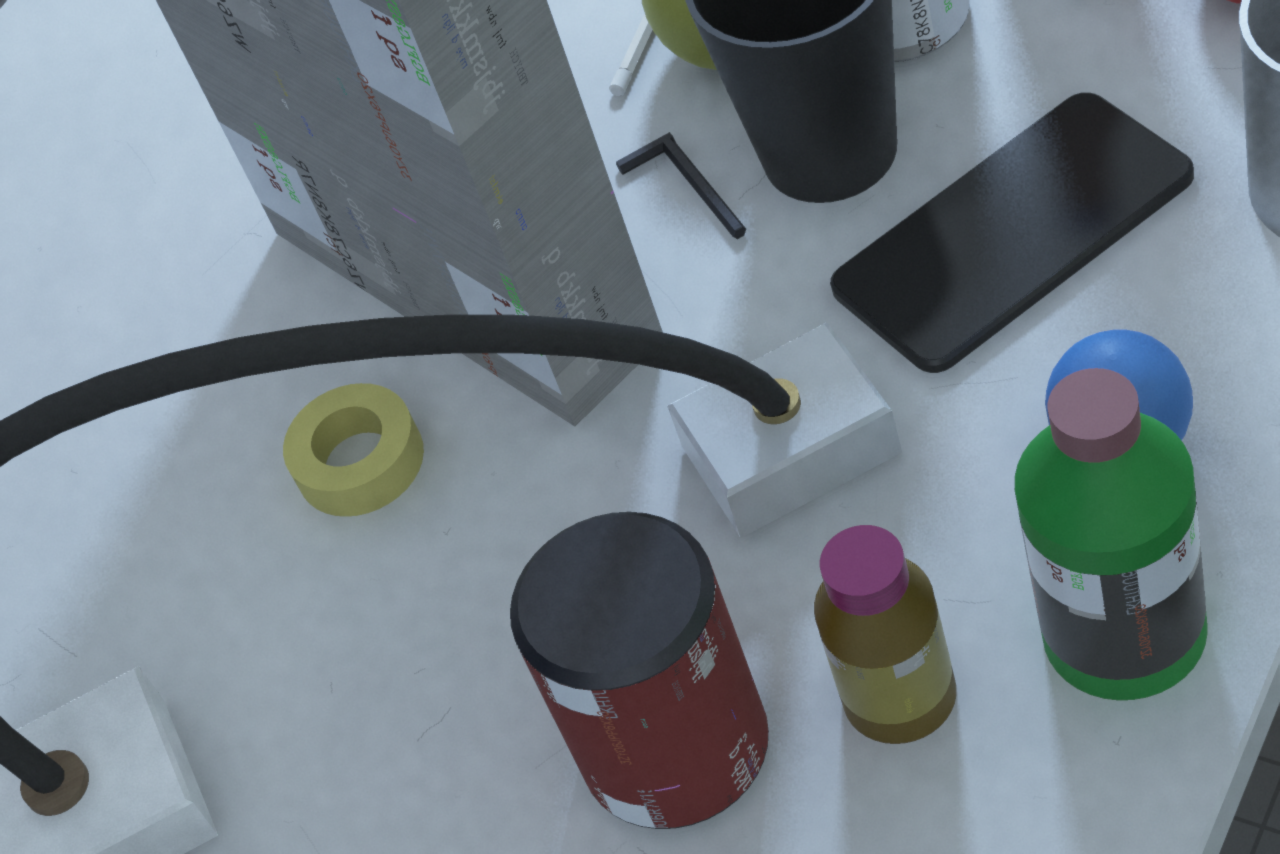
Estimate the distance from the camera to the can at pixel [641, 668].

83.9 centimeters.

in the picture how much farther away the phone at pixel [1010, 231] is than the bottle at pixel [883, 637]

18.1 centimeters.

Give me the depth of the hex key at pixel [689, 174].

111.8 centimeters.

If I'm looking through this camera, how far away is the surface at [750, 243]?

109.3 centimeters.

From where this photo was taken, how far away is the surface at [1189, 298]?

101.8 centimeters.

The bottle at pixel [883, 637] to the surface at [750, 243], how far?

27.4 centimeters.

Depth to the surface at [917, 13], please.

111.2 centimeters.

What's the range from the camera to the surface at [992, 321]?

102.4 centimeters.

